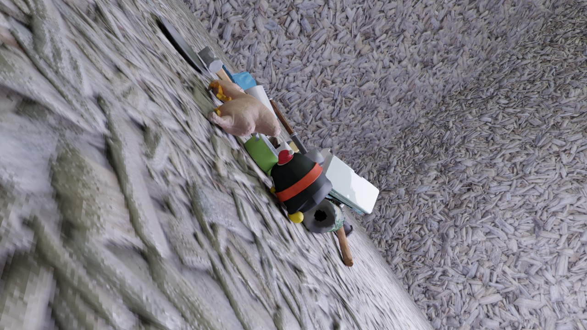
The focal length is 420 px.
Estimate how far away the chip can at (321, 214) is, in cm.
93.3
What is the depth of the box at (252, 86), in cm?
146.4
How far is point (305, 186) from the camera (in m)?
0.699
